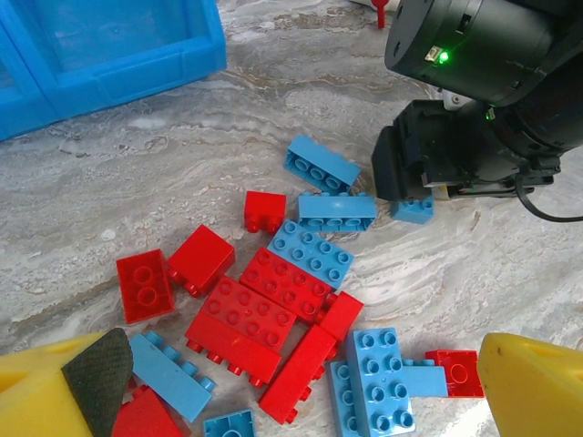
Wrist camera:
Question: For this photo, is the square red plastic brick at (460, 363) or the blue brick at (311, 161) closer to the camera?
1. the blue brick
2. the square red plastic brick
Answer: 2

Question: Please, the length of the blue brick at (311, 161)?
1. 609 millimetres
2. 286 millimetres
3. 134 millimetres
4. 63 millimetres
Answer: 4

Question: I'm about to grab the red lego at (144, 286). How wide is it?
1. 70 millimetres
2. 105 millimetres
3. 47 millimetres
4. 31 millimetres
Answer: 4

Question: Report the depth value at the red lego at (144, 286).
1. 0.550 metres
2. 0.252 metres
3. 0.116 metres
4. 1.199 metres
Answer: 2

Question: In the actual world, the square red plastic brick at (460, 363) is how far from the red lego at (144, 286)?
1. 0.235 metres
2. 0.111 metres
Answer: 1

